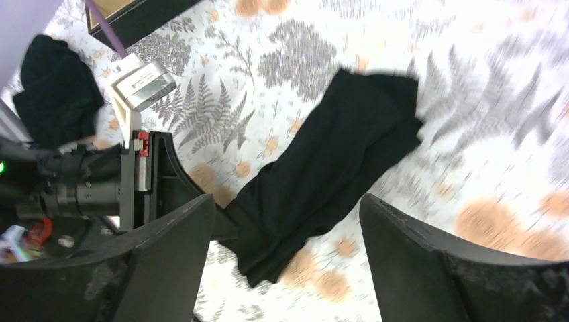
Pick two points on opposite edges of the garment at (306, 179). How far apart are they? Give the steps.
Physical size ≈ 24.0 cm
Edges: (233, 251), (409, 78)
Size in pixels = √((409 - 233)² + (251 - 78)²) = 247 px
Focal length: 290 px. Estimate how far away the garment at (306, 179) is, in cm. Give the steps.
Distance = focal length × physical size / size in pixels = 290 × 24.0 / 247 = 28.2 cm
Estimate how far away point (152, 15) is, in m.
0.401
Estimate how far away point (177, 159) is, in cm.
25.3
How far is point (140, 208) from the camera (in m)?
0.240
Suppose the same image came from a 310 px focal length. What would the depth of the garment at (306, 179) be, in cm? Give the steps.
Distance = focal length × physical size / size in pixels = 310 × 24.0 / 247 = 30.1 cm
